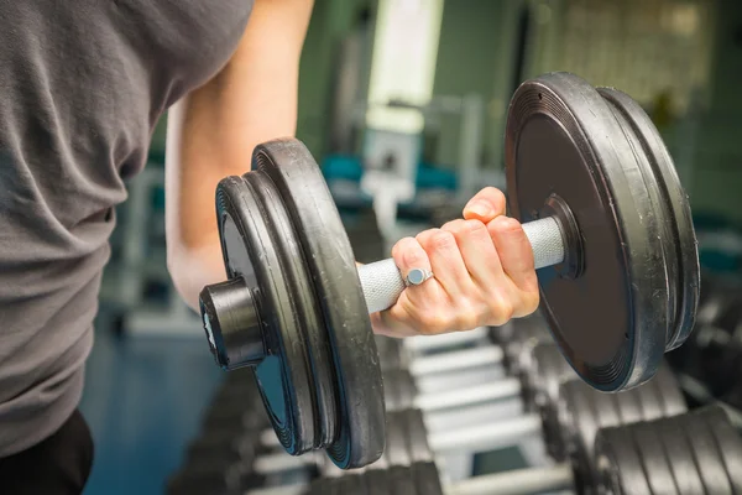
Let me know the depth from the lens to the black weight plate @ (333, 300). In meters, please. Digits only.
0.673

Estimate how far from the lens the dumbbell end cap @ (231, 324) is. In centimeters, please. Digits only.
72.5

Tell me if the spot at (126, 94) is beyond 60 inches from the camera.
no

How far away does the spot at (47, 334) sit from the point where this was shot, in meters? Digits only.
0.808

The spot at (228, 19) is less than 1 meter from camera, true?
yes

